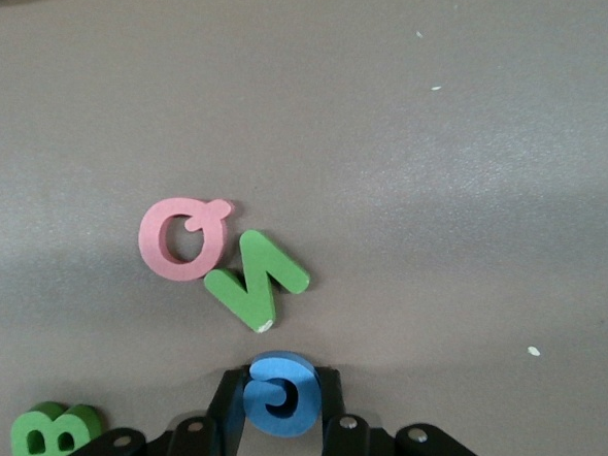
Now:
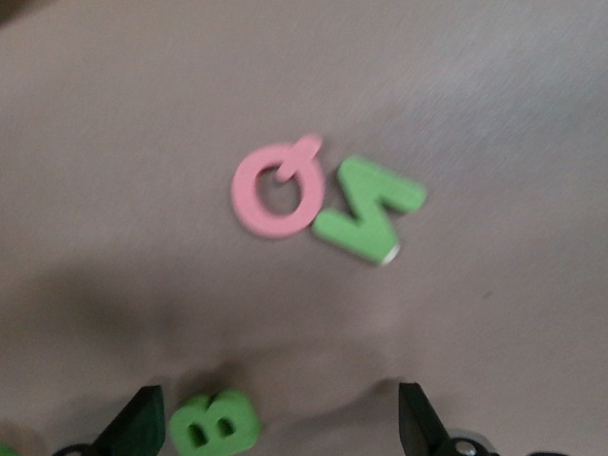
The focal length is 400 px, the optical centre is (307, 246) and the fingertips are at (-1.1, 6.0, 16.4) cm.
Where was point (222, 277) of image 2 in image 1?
[110, 299]
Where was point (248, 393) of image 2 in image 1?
[101, 414]
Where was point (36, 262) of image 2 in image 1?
out of view
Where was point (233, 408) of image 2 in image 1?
[81, 424]
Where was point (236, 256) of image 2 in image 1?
[129, 284]
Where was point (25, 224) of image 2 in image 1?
out of view
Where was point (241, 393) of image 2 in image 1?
[94, 413]
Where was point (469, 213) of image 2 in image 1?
[346, 309]
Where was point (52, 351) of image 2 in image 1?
out of view
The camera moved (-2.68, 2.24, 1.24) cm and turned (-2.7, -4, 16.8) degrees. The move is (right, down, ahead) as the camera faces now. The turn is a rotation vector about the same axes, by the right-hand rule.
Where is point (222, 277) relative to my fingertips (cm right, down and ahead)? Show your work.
Match in image 1: (110, 299)
Lens distortion: small
With the camera's turn undone = (110, 299) rotated by (2.7, 4, -16.8) degrees = (165, 327)
Parallax in x = 165 - 222 = -57 px
Pixels from centre = 165 - 307 = -142 px
Depth = (focal length × move right - pixels from centre × move ahead) / parallax = (400 × (-2.68) - (-142) × 1.24) / (-57) = (-1072 - (-176.08)) / (-57) = -895.92 / (-57) = 15.7 cm
Right of the camera = (x - centre x) × depth / focal length = (222 - 307) × 15.7 / 400 = -3.3 cm
Down from the camera = (y - centre y) × depth / focal length = (277 - 246) × 15.7 / 400 = 1.2 cm
Offset = (right, down, depth) - fingertips = (-3.3, 1.2, 15.7) - (-1.1, 6.0, 16.4) = (-2.2, -4.8, -0.7) cm
Between the fingers? no
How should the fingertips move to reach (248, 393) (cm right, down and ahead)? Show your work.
Match in image 1: (101, 414)
Lens distortion: small
With the camera's turn undone = (101, 414) rotated by (2.7, 4, -16.8) degrees = (190, 434)
Parallax in x = 190 - 248 = -58 px
Pixels from centre = 190 - 307 = -117 px
Depth = (focal length × move right - pixels from centre × move ahead) / parallax = (400 × (-2.68) - (-117) × 1.24) / (-58) = (-1072 - (-145.08)) / (-58) = -926.92 / (-58) = 16.0 cm
Right of the camera = (x - centre x) × depth / focal length = (248 - 307) × 16.0 / 400 = -2.4 cm
Down from the camera = (y - centre y) × depth / focal length = (393 - 246) × 16.0 / 400 = 5.9 cm
Offset = (right, down, depth) - fingertips = (-2.4, 5.9, 16.0) - (-1.1, 6.0, 16.4) = (-1.3, -0.1, -0.4) cm
Between the fingers? yes
